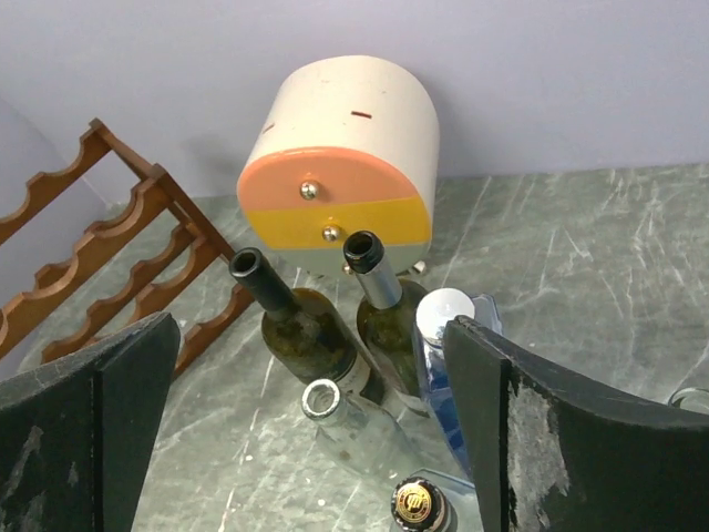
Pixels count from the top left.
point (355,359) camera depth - 486 mm
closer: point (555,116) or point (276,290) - Point (276,290)
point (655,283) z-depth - 567 mm
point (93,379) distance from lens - 94 mm
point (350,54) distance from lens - 615 mm
